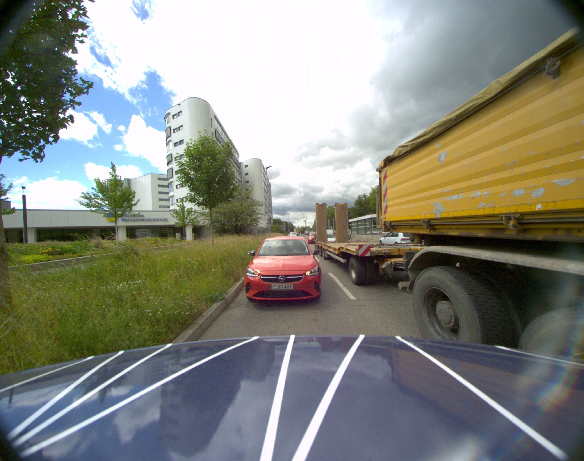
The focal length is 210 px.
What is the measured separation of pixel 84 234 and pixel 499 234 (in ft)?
209

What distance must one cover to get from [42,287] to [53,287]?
34 cm

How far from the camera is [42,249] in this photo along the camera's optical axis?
38.4ft

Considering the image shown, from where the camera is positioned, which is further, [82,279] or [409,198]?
[82,279]

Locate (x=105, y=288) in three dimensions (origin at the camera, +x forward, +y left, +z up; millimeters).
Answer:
(4918, 4500, -1330)

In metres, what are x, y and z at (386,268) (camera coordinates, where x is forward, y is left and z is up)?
(5.22, -2.37, -0.90)

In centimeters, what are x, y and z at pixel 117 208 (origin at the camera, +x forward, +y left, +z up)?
(1566, 1344, 188)

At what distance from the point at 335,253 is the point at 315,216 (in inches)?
278

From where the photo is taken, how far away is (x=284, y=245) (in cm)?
568

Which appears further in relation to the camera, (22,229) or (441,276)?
(22,229)

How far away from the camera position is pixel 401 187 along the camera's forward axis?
2897 millimetres

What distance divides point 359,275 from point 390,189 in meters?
2.73

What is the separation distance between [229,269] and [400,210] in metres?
5.52

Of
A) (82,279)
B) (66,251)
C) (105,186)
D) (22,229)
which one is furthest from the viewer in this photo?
(22,229)

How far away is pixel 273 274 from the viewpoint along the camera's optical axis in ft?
13.7

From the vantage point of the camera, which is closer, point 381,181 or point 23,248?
point 381,181

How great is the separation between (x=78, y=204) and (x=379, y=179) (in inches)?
792

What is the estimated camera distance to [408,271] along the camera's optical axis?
9.70 ft

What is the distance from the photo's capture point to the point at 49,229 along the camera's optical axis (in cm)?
3411

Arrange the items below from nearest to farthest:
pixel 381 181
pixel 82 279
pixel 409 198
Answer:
pixel 409 198 → pixel 381 181 → pixel 82 279

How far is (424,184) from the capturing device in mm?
2410

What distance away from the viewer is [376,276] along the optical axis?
18.6ft

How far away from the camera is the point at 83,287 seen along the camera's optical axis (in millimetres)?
4609
